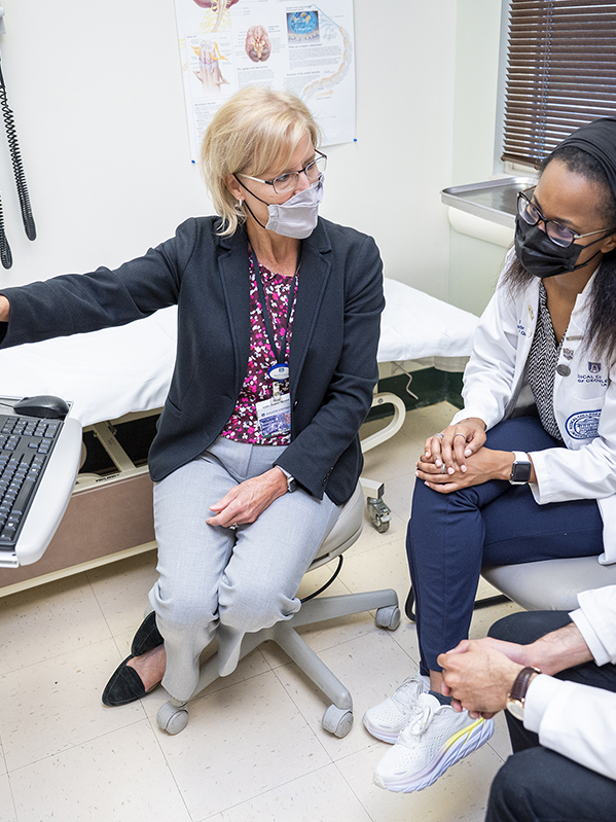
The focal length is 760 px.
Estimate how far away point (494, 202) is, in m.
2.473
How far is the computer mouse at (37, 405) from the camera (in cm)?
157.7
